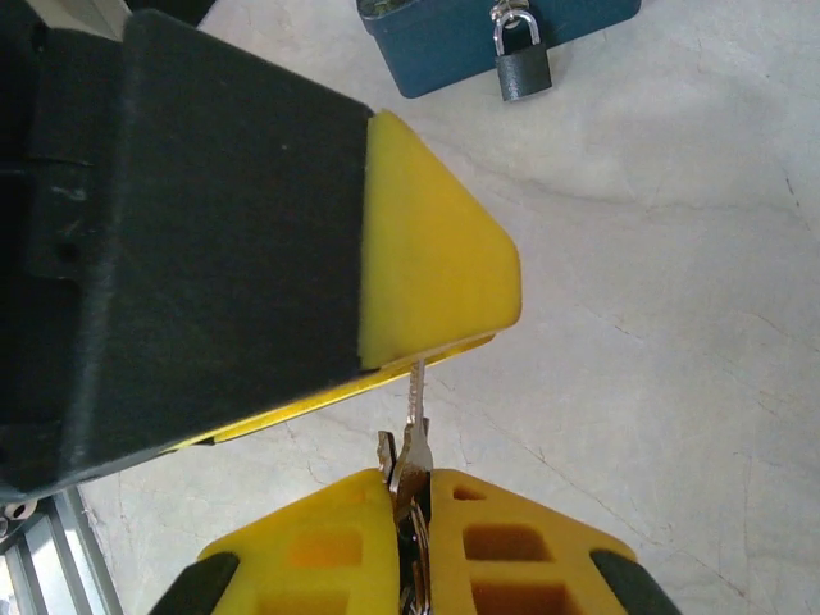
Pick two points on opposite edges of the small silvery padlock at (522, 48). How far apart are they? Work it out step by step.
Real span ≈ 3.0 cm
Edge pixels: (496, 52), (544, 45)
Span in pixels = √((544 − 496)² + (52 − 45)²) = 49 px
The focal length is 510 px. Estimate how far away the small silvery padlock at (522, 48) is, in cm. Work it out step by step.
Distance from the camera = focal length × real span ÷ span in pixels = 510 × 3.0 ÷ 49 = 31.2 cm
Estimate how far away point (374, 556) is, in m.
0.06
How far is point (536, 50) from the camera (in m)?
0.31
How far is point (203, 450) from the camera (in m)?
0.33
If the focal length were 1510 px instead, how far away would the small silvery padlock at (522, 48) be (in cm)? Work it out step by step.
Distance from the camera = focal length × real span ÷ span in pixels = 1510 × 3.0 ÷ 49 = 92.4 cm
